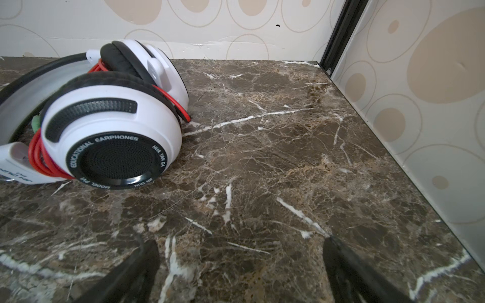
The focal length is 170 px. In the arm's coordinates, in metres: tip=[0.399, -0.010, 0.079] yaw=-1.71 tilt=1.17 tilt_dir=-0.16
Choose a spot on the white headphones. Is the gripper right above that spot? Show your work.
White headphones: at (106, 140)
Spot straight below the gripper: (235, 266)
Offset right in the picture: about -0.095 m
Offset up in the picture: about 0.060 m
Picture right, in the arm's axes = (cos(yaw), sin(yaw)) = (cos(-1.71), sin(-1.71)) = (-0.139, -0.990)
Picture up, in the arm's axes = (-sin(yaw), cos(yaw)) = (0.990, -0.139)
Move = offset right * picture right + offset up * picture up = -0.095 * (-0.139, -0.990) + 0.060 * (0.990, -0.139) = (0.073, 0.086) m
Goal = tip + move = (0.399, -0.010) + (0.073, 0.086) = (0.472, 0.076) m
Distance to move = sqrt(0.073^2 + 0.086^2) = 0.113 m
Lined up (within 0.02 m)? 0.113 >= 0.02, so no
